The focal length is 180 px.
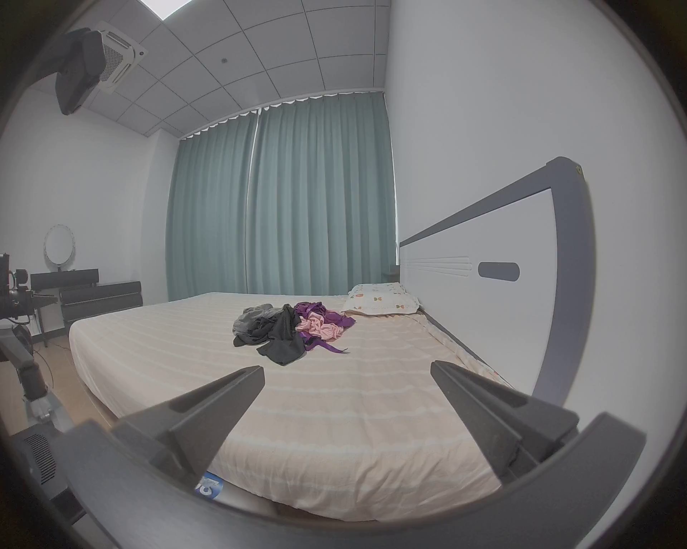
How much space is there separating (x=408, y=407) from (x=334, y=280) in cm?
168.8

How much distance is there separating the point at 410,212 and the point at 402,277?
0.524m

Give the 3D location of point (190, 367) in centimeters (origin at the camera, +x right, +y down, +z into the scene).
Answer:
(-45.4, 27.6, 42.0)

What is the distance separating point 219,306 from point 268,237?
1052mm

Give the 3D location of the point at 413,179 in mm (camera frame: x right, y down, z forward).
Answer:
(469, -629, 1098)

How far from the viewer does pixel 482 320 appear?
1.349 feet

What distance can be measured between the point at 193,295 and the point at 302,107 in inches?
117.08

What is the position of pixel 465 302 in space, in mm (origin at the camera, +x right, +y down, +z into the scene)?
(382, 85, 510)

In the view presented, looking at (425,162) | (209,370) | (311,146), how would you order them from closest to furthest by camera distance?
(209,370) < (425,162) < (311,146)

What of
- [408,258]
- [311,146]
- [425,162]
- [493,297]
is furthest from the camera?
[311,146]

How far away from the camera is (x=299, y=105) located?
1859 millimetres

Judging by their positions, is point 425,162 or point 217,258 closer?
point 425,162

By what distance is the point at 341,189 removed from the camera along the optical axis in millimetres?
1894

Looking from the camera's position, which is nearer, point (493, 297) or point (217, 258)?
point (493, 297)

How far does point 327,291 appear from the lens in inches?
77.61

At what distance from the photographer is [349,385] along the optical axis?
40.2 centimetres

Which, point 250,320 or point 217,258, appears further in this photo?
point 217,258

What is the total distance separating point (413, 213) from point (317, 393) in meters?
1.180

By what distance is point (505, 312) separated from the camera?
12.72 inches

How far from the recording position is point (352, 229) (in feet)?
6.310

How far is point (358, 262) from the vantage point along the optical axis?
1.950 metres

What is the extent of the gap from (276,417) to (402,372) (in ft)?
1.056

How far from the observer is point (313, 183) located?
1916 millimetres
